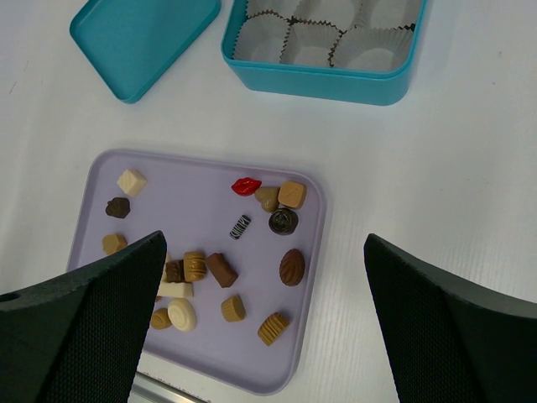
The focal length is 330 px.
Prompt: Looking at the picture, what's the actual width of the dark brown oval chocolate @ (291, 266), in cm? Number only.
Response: 2.5

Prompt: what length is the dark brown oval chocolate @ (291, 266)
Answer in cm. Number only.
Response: 3.5

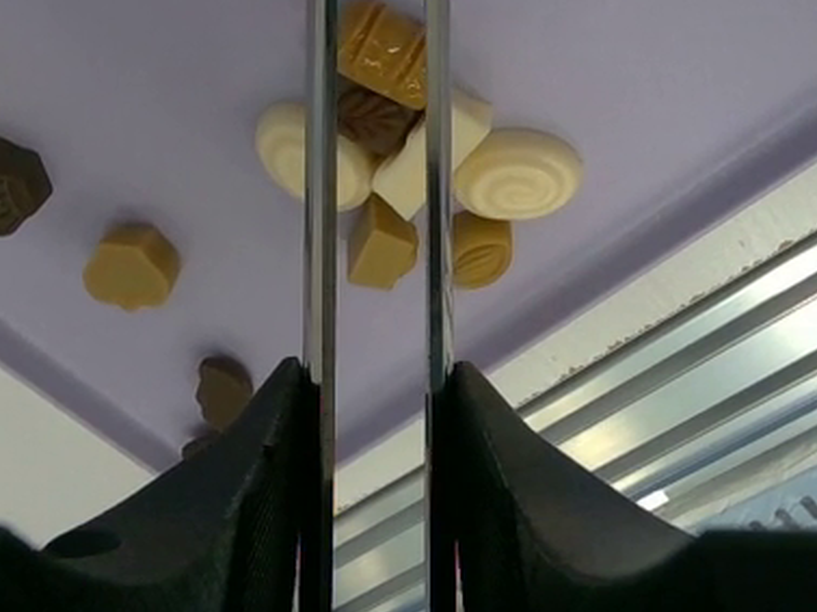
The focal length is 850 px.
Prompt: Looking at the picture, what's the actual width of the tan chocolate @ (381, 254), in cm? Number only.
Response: 1.9

